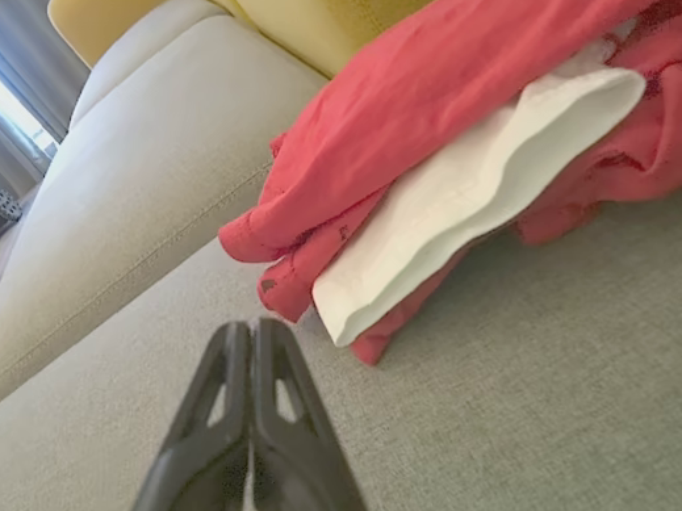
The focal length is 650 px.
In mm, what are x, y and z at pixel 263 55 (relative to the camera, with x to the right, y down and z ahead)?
(-109, -278, 910)

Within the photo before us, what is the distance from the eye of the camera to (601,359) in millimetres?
203

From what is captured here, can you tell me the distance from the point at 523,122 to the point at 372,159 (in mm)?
57

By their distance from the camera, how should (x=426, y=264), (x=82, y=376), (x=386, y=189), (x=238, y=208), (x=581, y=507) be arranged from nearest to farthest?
1. (x=581, y=507)
2. (x=426, y=264)
3. (x=386, y=189)
4. (x=82, y=376)
5. (x=238, y=208)

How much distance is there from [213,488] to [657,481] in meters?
0.139

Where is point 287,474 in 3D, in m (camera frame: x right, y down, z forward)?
(-0.006, 0.025, 0.072)

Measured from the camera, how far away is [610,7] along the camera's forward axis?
220 mm

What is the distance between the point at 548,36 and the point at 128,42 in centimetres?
226.2

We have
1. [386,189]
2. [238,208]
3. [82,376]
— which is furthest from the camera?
[238,208]

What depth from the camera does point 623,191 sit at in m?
0.215

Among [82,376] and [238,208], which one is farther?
[238,208]

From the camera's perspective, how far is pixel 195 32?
1427mm

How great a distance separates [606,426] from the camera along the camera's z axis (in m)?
0.187

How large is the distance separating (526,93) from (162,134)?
0.689 metres

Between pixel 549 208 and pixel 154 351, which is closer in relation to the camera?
pixel 549 208

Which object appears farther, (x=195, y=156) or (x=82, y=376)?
(x=195, y=156)

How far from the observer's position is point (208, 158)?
682 mm

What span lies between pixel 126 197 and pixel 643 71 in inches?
23.77

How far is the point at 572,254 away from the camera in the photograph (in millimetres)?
237

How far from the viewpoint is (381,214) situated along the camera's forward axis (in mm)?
256

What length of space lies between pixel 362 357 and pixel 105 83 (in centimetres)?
188.7

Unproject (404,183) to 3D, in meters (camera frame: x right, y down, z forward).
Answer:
(0.023, -0.027, 0.253)

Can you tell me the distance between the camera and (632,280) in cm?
21.7
